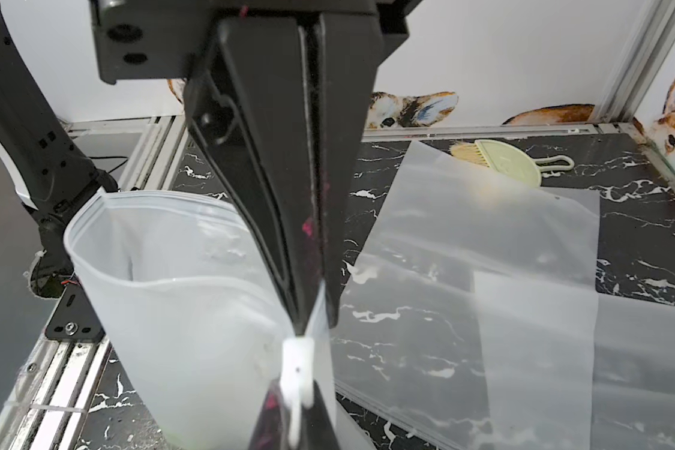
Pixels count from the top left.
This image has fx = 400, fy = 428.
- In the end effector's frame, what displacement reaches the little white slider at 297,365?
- 0.0 in to the right / 0.4 in up / 0.0 in forward
